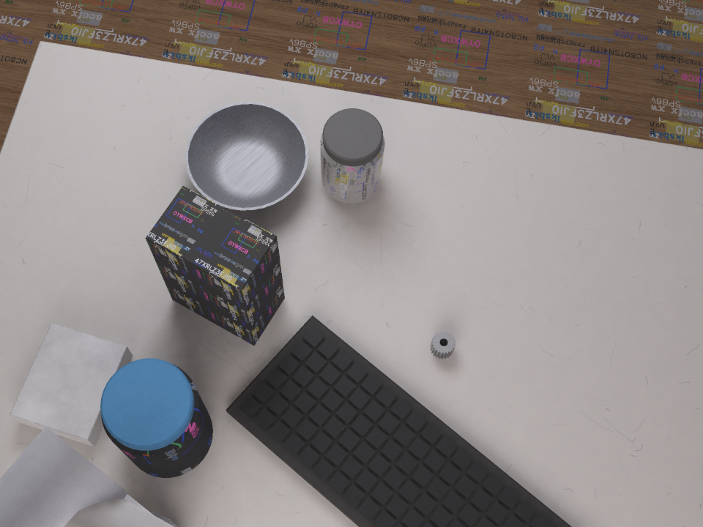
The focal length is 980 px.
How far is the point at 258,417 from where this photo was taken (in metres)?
0.957

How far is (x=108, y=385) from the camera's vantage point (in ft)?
2.779

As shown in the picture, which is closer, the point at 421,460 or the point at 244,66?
the point at 421,460

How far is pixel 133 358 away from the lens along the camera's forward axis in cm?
99.5

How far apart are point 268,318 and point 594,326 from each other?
338 mm

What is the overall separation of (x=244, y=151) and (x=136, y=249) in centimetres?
16.1

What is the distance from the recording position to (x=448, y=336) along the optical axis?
99.0 centimetres

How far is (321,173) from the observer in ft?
3.425

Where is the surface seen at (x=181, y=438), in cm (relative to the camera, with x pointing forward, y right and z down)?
(84.9, -14.7, 15.2)

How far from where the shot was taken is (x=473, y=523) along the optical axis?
92.3 cm

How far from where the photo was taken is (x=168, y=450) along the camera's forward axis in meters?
0.846

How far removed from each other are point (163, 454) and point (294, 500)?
0.158 m

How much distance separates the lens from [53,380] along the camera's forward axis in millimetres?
951

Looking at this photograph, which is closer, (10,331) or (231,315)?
(231,315)

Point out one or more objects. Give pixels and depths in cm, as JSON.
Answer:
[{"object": "gear", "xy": [444, 341], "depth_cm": 99.6}]

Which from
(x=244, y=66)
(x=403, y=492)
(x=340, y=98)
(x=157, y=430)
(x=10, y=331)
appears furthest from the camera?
(x=244, y=66)

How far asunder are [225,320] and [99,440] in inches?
6.68

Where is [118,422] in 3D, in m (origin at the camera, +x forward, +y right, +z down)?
(0.835, -0.199, 0.136)
